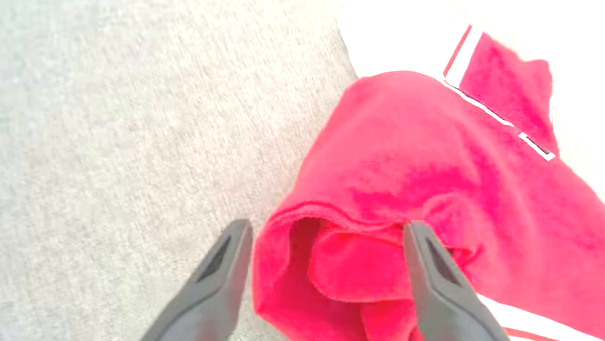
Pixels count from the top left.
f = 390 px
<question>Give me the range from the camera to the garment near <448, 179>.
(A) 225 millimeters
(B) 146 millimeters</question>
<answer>B</answer>
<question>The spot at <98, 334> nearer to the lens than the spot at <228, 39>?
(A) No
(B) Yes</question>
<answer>B</answer>
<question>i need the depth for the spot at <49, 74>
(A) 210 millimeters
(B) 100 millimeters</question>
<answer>A</answer>
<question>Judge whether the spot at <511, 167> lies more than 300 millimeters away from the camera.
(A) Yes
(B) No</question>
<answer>B</answer>
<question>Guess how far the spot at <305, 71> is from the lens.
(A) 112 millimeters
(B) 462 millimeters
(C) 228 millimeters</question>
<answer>C</answer>
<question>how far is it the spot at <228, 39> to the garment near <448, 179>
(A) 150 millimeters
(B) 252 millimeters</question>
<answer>A</answer>
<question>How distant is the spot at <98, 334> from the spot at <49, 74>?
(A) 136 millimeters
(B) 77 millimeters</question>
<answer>A</answer>
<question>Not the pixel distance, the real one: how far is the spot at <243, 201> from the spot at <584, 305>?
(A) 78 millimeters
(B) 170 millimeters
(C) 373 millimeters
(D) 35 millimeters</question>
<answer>B</answer>
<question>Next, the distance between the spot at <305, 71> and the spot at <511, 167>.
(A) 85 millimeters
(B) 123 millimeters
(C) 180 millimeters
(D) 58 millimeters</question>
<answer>B</answer>
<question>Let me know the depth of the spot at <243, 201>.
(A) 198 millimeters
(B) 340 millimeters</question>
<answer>A</answer>
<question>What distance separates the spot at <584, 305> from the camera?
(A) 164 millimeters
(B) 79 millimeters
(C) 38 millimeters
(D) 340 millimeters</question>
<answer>A</answer>
